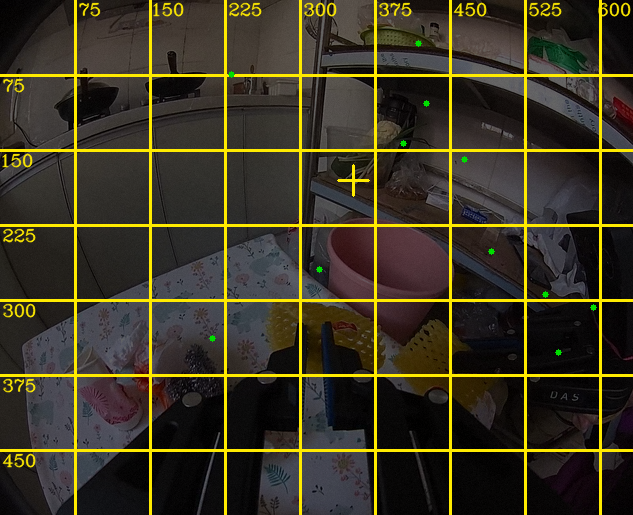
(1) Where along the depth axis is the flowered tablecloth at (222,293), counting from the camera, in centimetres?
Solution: 32.9 cm or so.
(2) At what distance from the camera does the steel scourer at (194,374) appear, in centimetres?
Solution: About 18.8 cm from the camera.
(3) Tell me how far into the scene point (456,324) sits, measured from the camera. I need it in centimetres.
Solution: 70.1 cm from the camera.
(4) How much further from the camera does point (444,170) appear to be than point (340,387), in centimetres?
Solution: Depth difference is 66.0 cm.
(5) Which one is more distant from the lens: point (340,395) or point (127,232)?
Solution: Point (127,232) is farther.
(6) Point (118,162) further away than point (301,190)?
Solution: nope
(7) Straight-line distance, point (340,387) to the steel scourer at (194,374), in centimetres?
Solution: ~17.4 cm
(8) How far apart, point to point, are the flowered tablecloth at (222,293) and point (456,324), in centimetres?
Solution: 72.5 cm or so.
